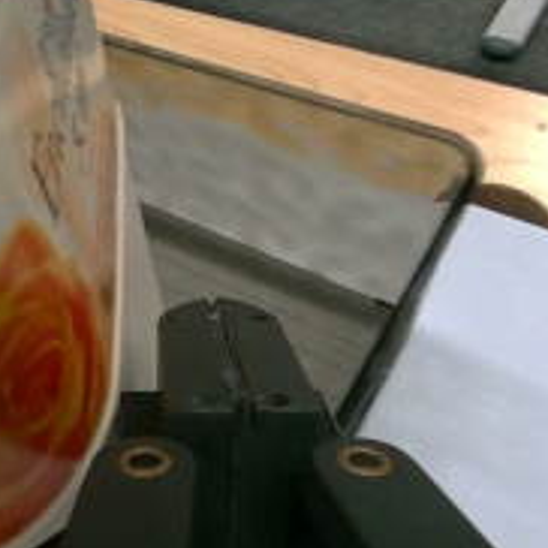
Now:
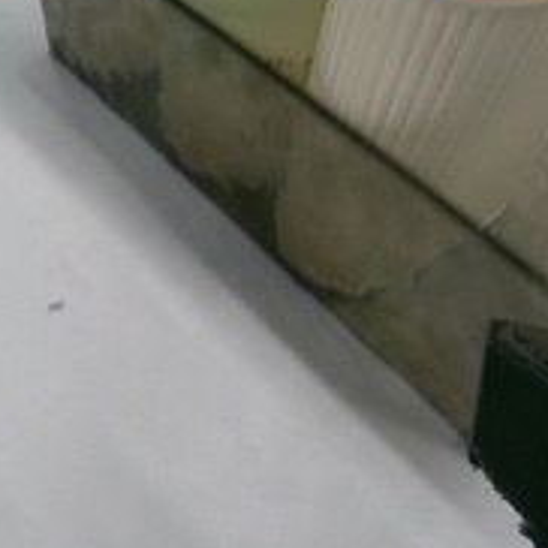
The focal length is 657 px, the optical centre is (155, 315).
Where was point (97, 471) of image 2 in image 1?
out of view
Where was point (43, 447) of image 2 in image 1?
out of view
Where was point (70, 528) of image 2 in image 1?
out of view
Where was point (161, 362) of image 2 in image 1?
out of view
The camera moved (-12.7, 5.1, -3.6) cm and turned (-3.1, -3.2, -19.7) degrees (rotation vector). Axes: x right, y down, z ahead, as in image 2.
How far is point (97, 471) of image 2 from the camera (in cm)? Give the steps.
Same point in image 1: out of view, so can't triangulate
Estimated depth ≈ 20.5 cm
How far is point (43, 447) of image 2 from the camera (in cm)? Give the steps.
Same point in image 1: out of view, so can't triangulate
Estimated depth ≈ 20.9 cm
